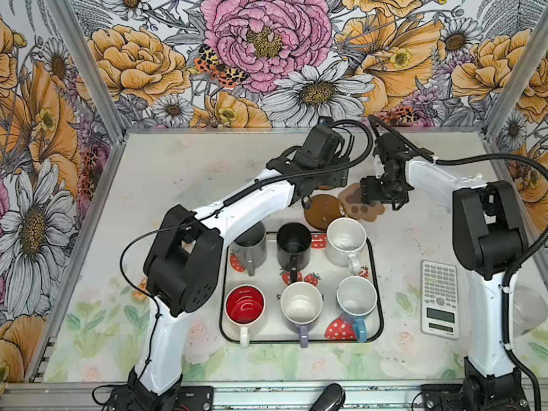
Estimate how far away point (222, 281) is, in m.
0.908
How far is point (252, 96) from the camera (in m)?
1.192
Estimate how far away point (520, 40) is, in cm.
105.9
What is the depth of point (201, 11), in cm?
98.5
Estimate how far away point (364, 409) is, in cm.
76.5
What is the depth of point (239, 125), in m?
1.281
